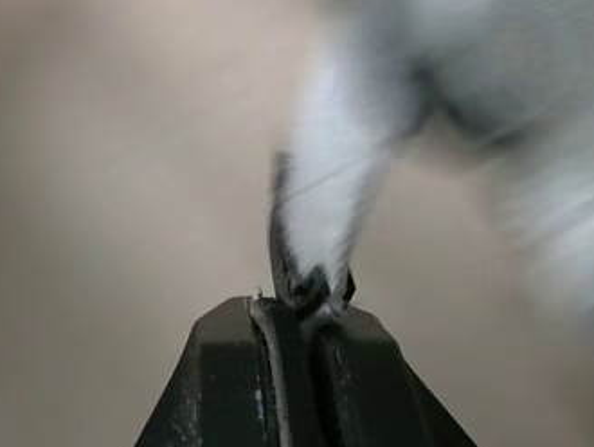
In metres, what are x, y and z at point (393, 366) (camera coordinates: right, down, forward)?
(0.010, 0.015, 0.072)

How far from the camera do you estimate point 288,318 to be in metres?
0.08

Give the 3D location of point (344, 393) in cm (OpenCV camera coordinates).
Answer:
(0.4, 1.6, 6.8)

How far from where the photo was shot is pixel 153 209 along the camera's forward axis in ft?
0.54

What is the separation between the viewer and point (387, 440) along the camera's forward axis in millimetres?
64

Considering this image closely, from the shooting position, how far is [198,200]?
0.514 ft

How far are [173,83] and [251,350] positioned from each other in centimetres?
11.2

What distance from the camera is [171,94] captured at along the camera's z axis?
0.17 metres

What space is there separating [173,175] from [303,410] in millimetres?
105

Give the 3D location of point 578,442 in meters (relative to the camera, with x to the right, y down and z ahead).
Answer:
(0.039, 0.031, 0.102)

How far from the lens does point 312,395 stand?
0.228 feet

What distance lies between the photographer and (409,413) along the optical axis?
0.07 meters

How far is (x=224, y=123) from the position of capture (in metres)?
0.16

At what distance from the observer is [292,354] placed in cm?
7.3
